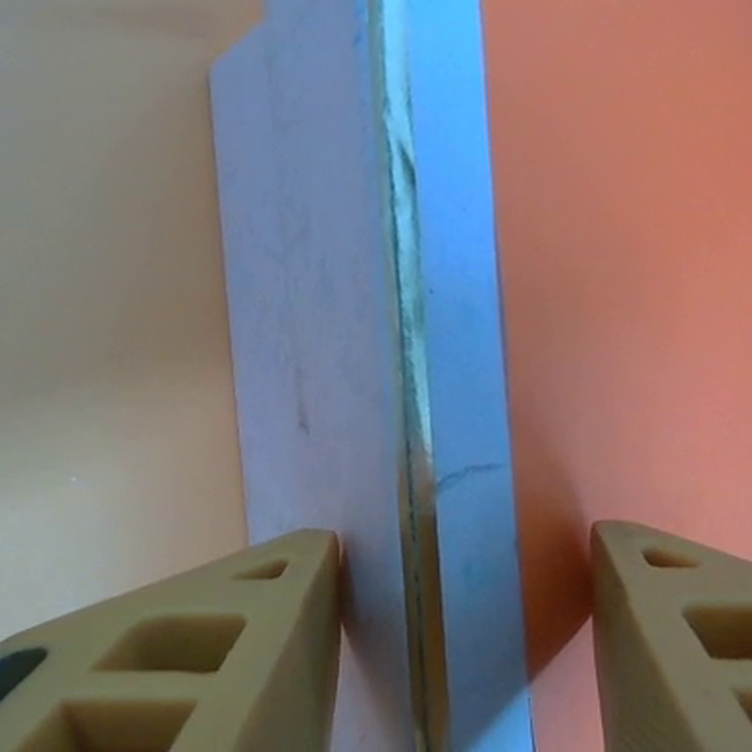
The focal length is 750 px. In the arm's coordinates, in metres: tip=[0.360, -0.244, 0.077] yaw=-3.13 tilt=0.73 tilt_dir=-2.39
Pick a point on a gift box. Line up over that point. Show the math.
Gift box: at (355, 309)
Spot straight below the gripper: (459, 558)
Error right in the image: about -0.017 m
Error up in the image: about 0.031 m
Image right, in the arm's axes = (cos(yaw), sin(yaw)) = (cos(-3.13), sin(-3.13)) = (-1.000, -0.012)
Image up, in the arm's axes = (-sin(yaw), cos(yaw)) = (0.012, -1.000)
Move = error right * image right + error up * image up = -0.017 * (-1.000, -0.012) + 0.031 * (0.012, -1.000) = (0.017, -0.031) m
Target = tip + move = (0.360, -0.244) + (0.017, -0.031) = (0.377, -0.275) m
Length of the move = sqrt(0.017^2 + (-0.031)^2) = 0.035 m
Lined up before moving (within 0.02 m)? 0.035 >= 0.02, so no
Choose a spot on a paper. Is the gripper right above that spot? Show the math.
Paper: at (731, 213)
Spot straight below the gripper: (459, 558)
Error right in the image: about 0.039 m
Error up in the image: about 0.045 m
Image right, in the arm's axes = (cos(yaw), sin(yaw)) = (cos(-3.13), sin(-3.13)) = (-1.000, -0.012)
Image up, in the arm's axes = (-sin(yaw), cos(yaw)) = (0.012, -1.000)
Move = error right * image right + error up * image up = 0.039 * (-1.000, -0.012) + 0.045 * (0.012, -1.000) = (-0.038, -0.045) m
Target = tip + move = (0.360, -0.244) + (-0.038, -0.045) = (0.322, -0.289) m
Length of the move = sqrt((-0.038)^2 + (-0.045)^2) = 0.059 m
Lined up (within 0.02 m)? 0.059 >= 0.02, so no
